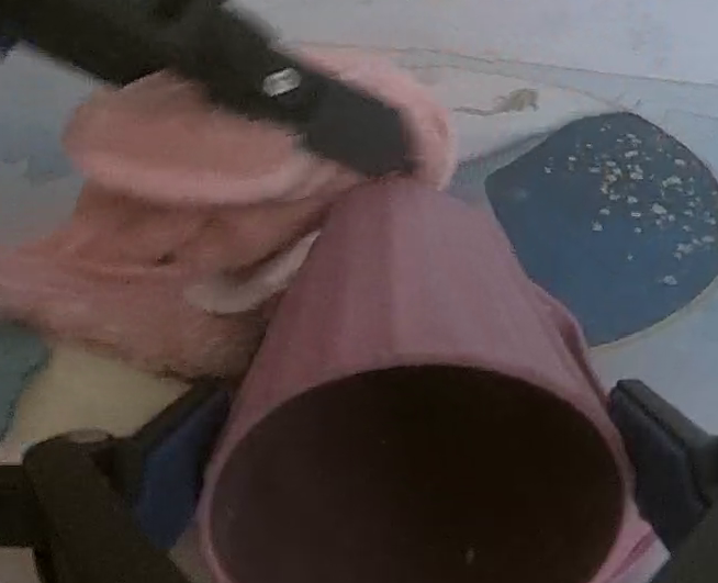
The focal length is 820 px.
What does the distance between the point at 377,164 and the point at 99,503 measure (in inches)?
5.13

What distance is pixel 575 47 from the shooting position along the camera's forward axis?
0.464 m

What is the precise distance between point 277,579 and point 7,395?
13.4cm

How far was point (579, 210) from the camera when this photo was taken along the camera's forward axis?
30.7 centimetres

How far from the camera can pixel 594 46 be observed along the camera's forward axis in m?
0.469

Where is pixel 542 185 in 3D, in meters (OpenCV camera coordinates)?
(0.075, -0.043, 0.326)

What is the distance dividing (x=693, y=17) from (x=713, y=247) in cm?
32.0

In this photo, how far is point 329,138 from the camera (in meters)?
0.186

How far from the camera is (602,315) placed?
0.253 metres

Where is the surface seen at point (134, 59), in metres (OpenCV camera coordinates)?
(-0.047, -0.047, 0.159)

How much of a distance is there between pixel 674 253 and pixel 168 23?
207 mm

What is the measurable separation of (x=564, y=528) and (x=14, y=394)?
164mm

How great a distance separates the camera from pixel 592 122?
1.232ft

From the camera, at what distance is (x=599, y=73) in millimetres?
432

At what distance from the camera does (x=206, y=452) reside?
0.121 meters

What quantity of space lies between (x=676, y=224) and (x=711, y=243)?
17 millimetres

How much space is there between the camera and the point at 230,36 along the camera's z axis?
0.511 ft

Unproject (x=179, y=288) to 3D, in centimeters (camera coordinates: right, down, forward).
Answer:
(-4.7, 0.0, 21.1)
